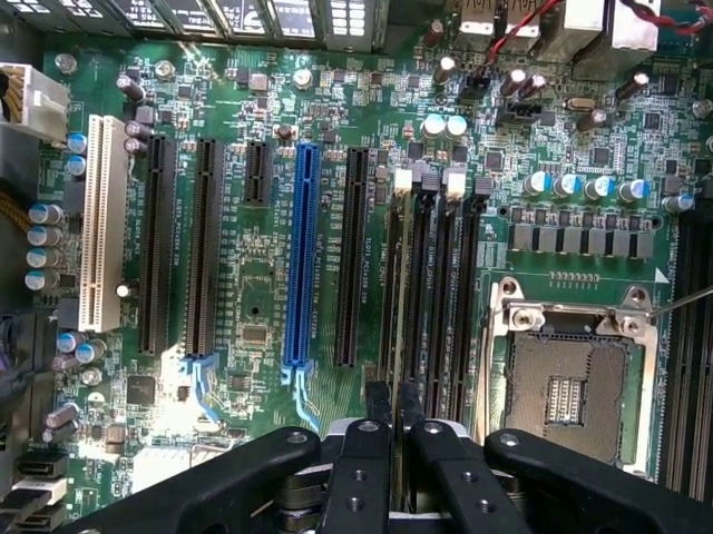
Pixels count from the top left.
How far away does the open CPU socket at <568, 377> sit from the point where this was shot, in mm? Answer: ~186 millimeters
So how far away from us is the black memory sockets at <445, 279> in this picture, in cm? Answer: ~18.2 centimeters
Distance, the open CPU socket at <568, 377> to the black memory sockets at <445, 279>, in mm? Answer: ~68 millimeters
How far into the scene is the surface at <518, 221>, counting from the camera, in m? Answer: ~0.184 meters
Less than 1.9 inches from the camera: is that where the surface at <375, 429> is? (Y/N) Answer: N
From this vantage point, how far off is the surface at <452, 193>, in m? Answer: ~0.167 meters
